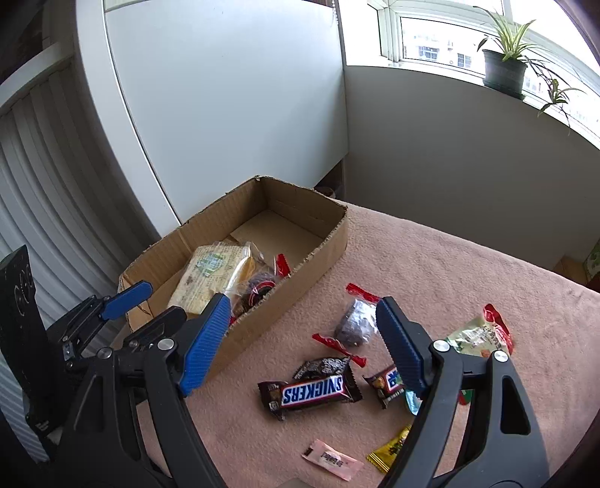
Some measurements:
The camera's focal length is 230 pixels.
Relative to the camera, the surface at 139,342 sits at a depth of 11 cm.
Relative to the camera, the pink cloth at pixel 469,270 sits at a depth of 24 cm.
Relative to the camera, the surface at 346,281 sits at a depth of 26 cm.
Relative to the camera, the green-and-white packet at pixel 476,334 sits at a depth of 17 cm.
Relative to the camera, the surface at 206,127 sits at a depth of 30 cm.
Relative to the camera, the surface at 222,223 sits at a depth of 33 cm.
